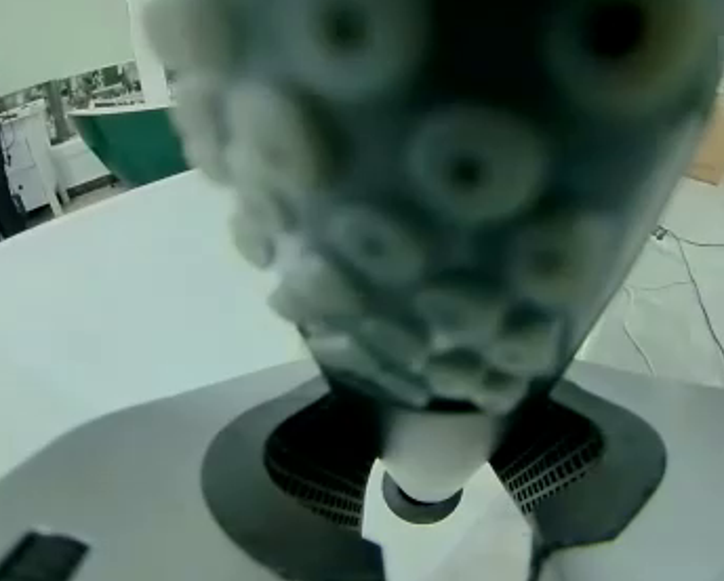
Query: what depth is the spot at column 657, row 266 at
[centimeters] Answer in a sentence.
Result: The spot at column 657, row 266 has a depth from the camera of 90.8 centimeters.
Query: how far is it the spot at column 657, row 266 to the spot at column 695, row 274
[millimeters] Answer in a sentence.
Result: The distance separating the spot at column 657, row 266 and the spot at column 695, row 274 is roughly 163 millimeters.
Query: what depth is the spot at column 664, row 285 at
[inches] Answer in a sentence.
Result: The estimated depth of the spot at column 664, row 285 from the camera is 33.0 inches.
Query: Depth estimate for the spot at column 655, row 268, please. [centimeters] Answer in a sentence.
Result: From where the picture was taken, the spot at column 655, row 268 is about 90.2 centimeters away.
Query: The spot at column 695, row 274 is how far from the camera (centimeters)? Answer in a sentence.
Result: Seen from the camera, the spot at column 695, row 274 lies at a depth of 82.8 centimeters.
